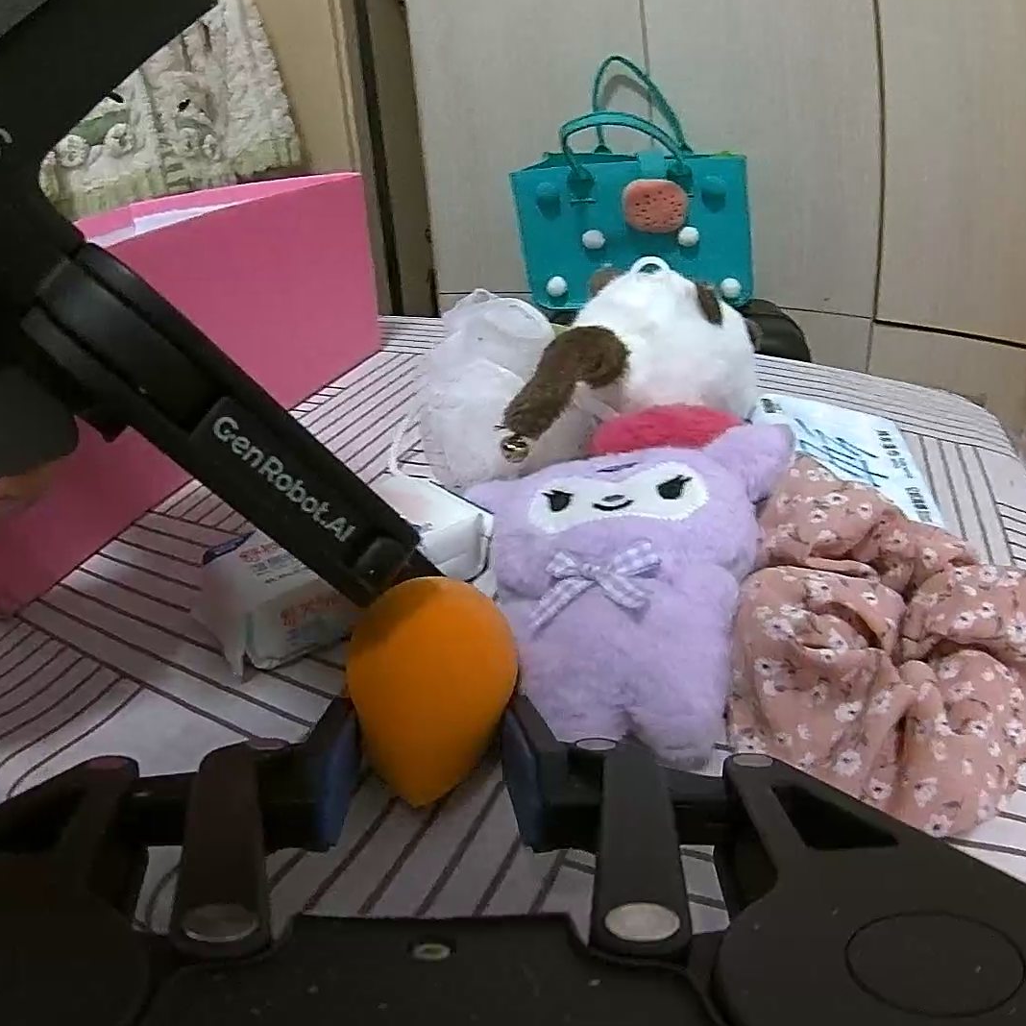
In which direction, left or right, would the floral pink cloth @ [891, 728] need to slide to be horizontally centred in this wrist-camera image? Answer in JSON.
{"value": "left"}

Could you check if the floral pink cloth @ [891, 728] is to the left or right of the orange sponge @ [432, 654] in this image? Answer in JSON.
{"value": "right"}

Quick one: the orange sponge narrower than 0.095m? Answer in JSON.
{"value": true}

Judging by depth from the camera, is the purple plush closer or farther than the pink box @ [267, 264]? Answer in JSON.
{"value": "closer"}

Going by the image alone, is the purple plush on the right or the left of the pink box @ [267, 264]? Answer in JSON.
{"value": "right"}

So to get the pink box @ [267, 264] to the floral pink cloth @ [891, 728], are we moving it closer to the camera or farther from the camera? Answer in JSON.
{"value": "closer"}

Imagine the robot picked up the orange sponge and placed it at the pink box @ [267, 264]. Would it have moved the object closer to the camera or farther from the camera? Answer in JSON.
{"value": "farther"}

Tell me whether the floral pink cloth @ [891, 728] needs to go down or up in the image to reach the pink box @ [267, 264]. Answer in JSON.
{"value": "up"}

